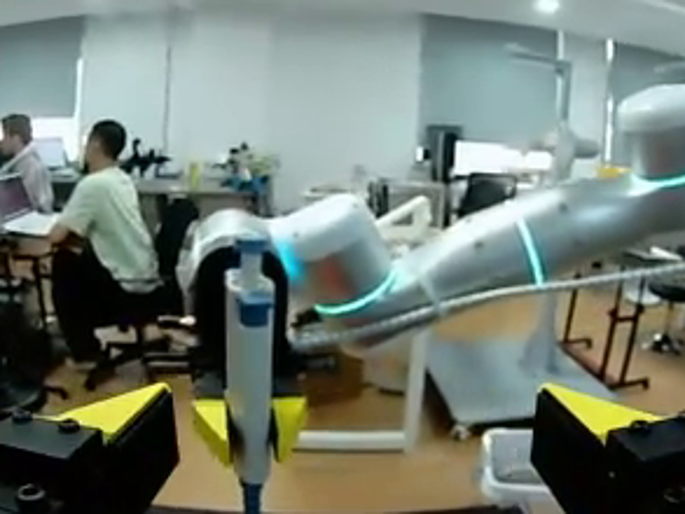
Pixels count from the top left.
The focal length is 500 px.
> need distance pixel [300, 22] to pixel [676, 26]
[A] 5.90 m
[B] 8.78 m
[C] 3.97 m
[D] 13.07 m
C
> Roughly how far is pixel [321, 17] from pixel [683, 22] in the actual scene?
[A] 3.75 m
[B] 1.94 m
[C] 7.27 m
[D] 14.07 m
A
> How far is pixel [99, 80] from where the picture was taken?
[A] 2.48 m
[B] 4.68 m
B
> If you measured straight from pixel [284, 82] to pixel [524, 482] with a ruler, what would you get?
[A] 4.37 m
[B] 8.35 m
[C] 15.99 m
A
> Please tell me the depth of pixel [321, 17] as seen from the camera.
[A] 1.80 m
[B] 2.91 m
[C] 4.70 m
C
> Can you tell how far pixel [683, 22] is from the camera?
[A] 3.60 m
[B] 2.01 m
A
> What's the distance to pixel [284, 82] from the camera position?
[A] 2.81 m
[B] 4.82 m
B
